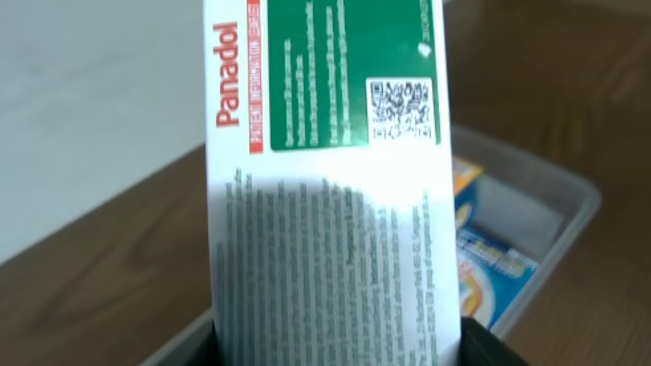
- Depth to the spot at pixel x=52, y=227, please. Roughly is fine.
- 46 cm
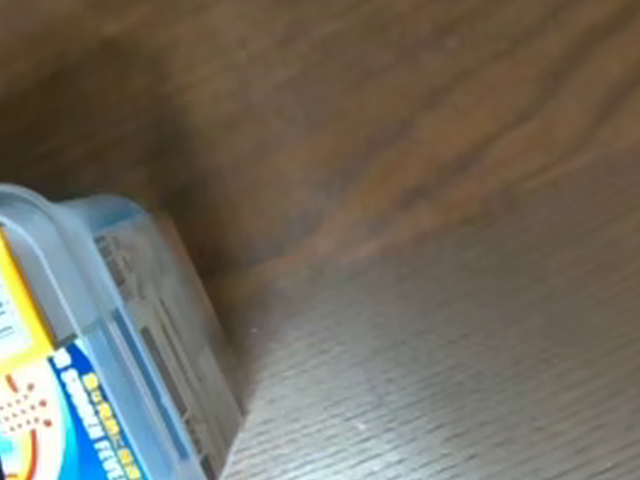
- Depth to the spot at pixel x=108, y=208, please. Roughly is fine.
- 28 cm
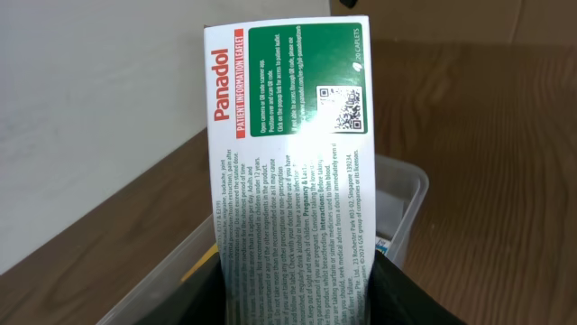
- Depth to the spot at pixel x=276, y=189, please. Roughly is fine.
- 8 cm
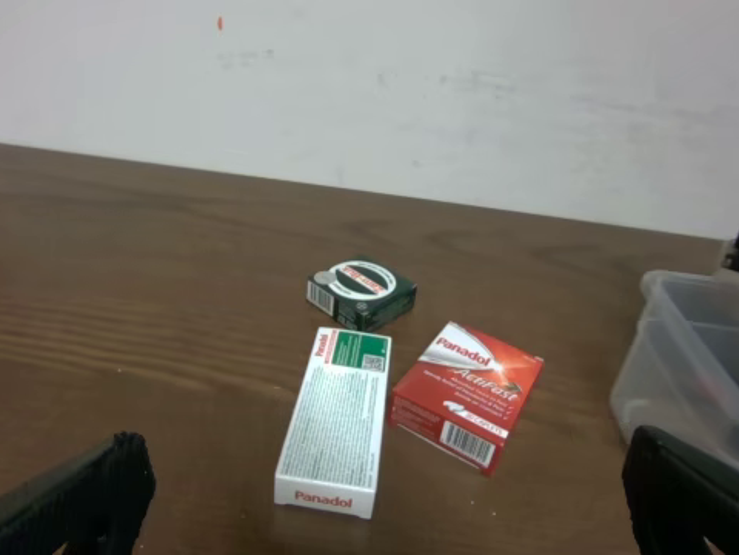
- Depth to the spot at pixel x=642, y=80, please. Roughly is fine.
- 52 cm
